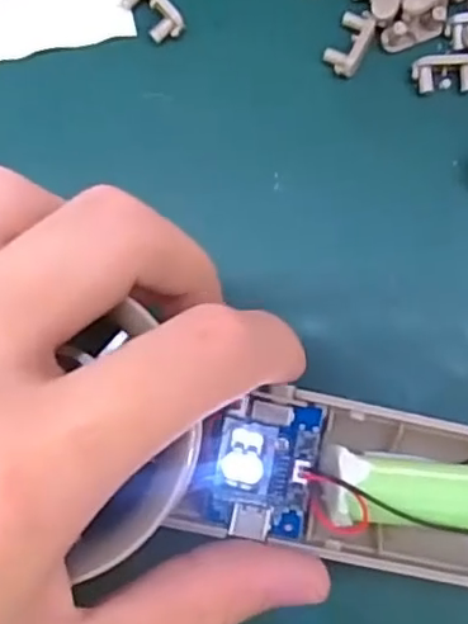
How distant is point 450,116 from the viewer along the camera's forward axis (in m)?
0.209

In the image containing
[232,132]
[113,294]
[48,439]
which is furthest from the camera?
[232,132]

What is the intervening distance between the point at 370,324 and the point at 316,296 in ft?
0.055

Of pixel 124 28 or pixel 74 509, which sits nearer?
pixel 74 509

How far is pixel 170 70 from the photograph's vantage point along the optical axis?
202 millimetres

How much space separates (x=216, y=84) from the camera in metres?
0.203

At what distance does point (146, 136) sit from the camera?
7.78 inches

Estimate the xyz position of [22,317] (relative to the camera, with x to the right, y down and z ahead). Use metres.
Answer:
(-0.035, 0.001, 0.124)

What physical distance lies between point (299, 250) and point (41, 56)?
0.288 feet

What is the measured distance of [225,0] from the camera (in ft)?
0.676

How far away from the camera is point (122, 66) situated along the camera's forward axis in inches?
7.92

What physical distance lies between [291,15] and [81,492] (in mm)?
149

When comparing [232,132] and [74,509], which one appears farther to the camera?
[232,132]

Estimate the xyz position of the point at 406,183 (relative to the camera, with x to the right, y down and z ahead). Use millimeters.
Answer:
(49, -36, 207)

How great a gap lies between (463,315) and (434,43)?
78 millimetres

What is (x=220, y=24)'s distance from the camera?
205 millimetres

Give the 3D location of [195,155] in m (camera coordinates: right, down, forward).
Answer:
(-0.010, -0.042, 0.200)

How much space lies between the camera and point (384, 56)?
0.682 feet

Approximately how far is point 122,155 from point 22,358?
88mm

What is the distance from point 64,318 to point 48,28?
109 millimetres

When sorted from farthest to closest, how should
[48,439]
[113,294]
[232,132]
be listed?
[232,132], [113,294], [48,439]

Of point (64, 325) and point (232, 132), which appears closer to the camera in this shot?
point (64, 325)

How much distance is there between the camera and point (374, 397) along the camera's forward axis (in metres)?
0.198
